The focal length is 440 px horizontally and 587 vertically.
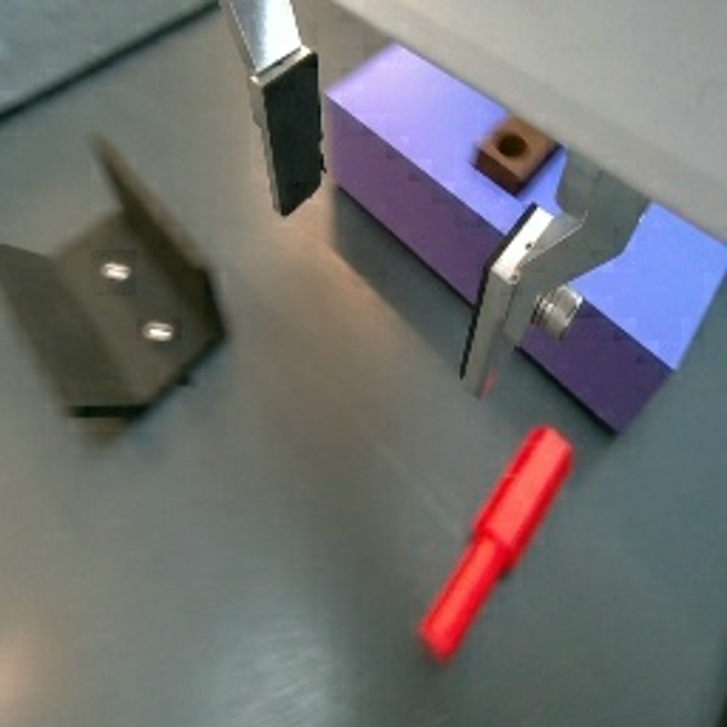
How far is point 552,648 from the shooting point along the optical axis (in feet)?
0.652

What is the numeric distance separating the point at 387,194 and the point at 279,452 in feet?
0.471

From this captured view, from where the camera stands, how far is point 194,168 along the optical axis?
1.108 feet

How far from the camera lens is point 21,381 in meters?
0.255

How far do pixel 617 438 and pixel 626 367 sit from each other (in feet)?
0.141

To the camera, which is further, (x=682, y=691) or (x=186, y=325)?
(x=186, y=325)

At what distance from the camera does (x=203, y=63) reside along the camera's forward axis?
40.0 cm

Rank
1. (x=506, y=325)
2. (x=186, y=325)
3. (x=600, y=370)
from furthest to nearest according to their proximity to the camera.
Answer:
1. (x=186, y=325)
2. (x=600, y=370)
3. (x=506, y=325)

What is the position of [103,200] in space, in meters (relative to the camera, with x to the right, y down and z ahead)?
(-0.185, -0.090, 0.322)

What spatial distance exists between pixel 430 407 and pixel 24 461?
22.1 cm

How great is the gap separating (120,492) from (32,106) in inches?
11.65

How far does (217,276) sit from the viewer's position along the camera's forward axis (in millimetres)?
291

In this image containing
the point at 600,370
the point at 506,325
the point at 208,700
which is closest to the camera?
the point at 506,325

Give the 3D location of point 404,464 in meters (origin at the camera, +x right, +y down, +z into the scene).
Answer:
(0.026, 0.041, 0.236)

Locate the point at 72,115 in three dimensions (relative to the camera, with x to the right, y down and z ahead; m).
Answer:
(-0.236, -0.155, 0.365)

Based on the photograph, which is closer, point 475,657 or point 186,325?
point 475,657

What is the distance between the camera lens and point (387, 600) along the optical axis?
0.207 m

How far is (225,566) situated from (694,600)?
0.224m

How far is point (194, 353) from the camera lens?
0.256 m

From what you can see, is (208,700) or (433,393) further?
(433,393)

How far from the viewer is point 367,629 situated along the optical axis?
7.92 inches

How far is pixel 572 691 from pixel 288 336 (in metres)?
0.198

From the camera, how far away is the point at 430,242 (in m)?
0.281
